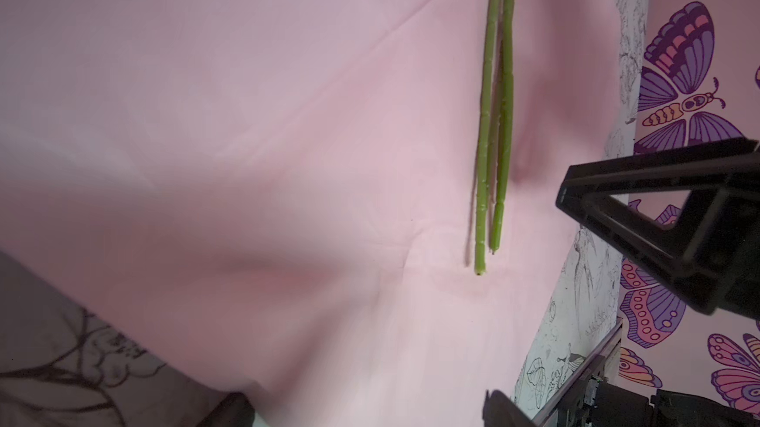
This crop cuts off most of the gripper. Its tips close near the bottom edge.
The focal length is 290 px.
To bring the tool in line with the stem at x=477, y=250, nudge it right.
